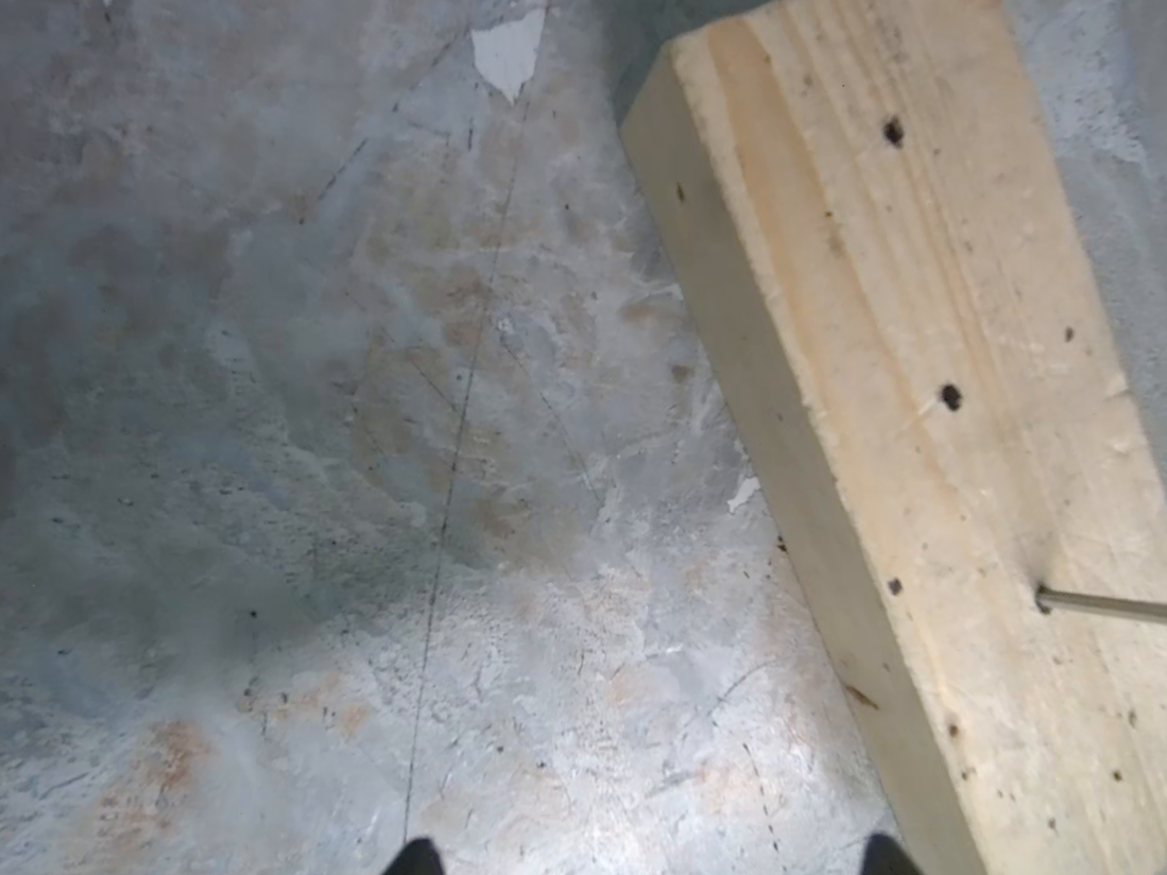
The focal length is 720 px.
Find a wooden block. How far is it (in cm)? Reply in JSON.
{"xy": [834, 129], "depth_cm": 14.4}
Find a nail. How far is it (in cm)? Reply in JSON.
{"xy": [1160, 615], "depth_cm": 12.9}
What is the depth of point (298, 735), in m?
0.15
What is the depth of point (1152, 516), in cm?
16.7
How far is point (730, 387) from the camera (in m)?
0.17
